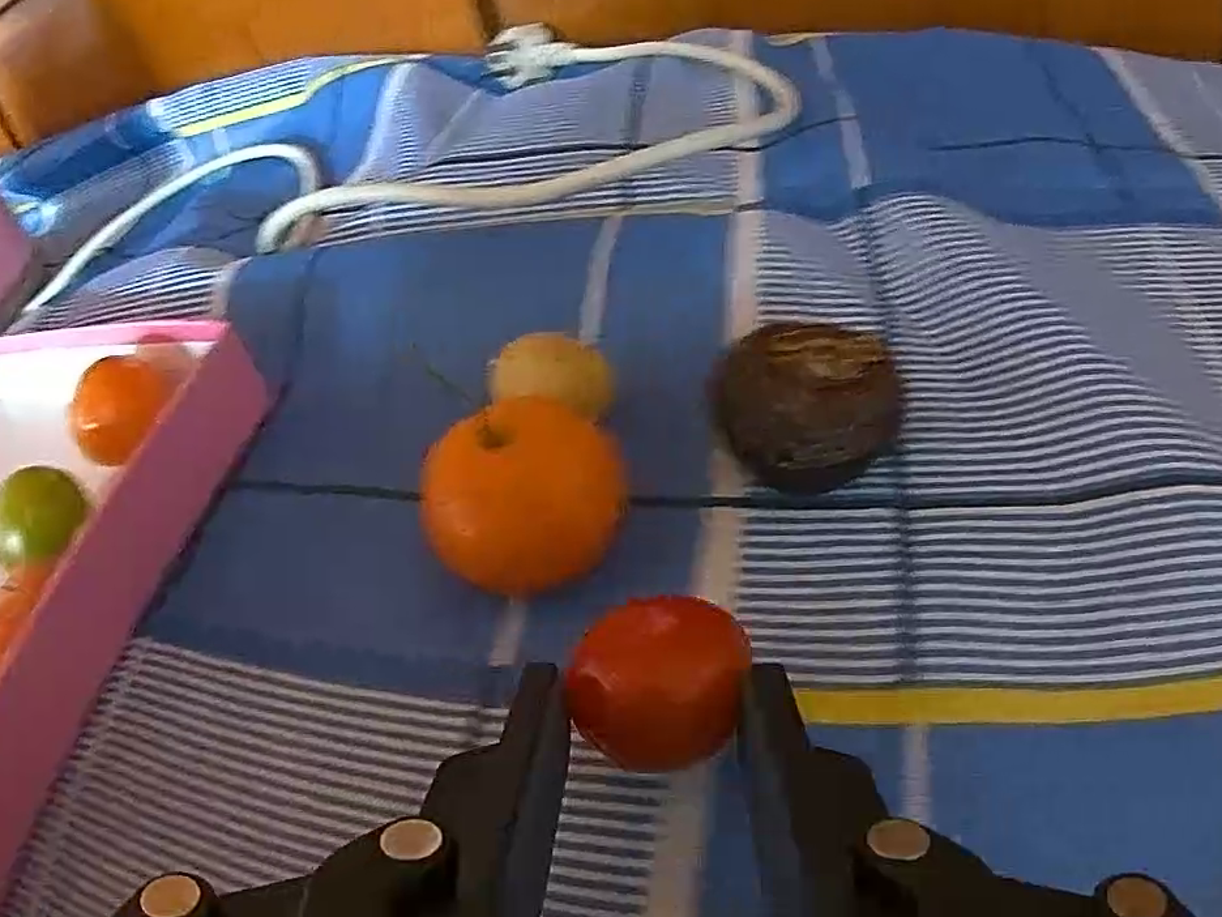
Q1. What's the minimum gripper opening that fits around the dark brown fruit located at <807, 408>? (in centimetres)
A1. 4.0 cm.

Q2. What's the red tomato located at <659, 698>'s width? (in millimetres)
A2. 26 mm.

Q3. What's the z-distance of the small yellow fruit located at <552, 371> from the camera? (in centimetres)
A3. 18.1 cm.

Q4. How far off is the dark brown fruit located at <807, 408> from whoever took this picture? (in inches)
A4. 6.3 in.

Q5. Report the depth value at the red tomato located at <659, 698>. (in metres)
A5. 0.112 m.

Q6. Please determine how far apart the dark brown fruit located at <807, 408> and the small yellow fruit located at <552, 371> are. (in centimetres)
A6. 5.8 cm.

